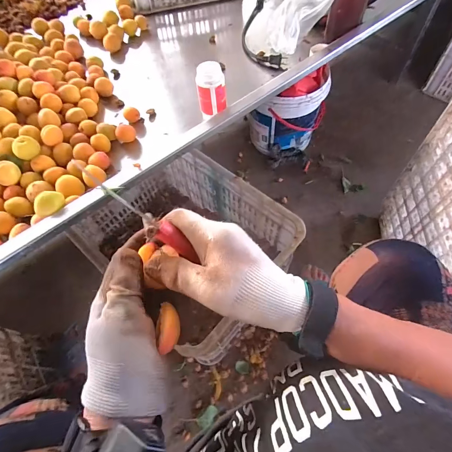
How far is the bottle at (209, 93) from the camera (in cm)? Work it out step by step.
Edge pixels: (206, 61), (214, 115)
True size: about 10.5 cm
Size in the image = sqrt((214 - 206)^2 + (115 - 61)^2) = 55 px
Focal length: about 290 px
Distance = focal length * true size / size in the image = 290 * 10.5 / 55 = 55.4 cm
